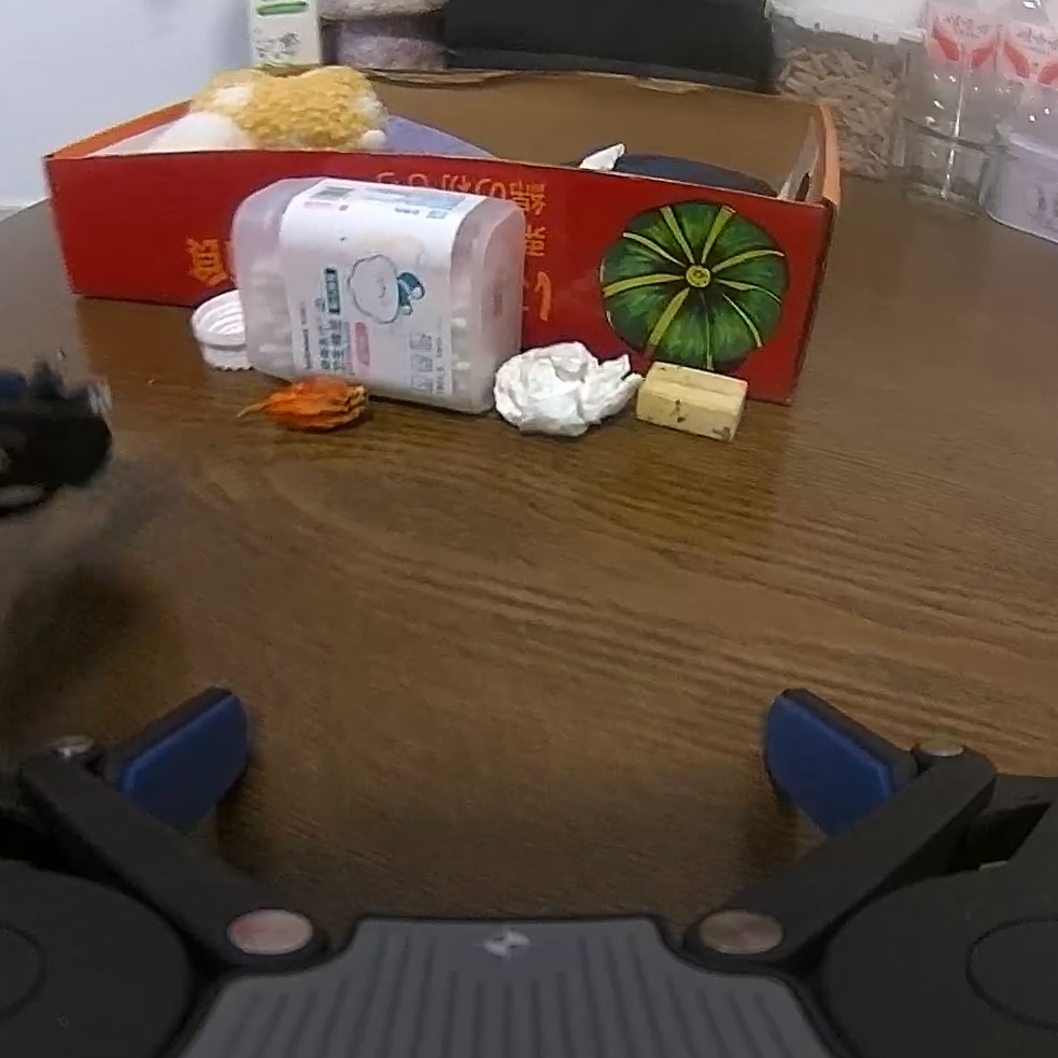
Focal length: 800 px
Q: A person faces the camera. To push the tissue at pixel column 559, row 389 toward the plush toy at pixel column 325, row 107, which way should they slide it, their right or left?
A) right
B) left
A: A
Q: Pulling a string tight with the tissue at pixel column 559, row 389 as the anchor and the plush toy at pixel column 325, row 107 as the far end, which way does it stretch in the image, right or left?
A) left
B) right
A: A
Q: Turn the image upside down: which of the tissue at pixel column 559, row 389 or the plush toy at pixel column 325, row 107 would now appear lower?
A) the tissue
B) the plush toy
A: B
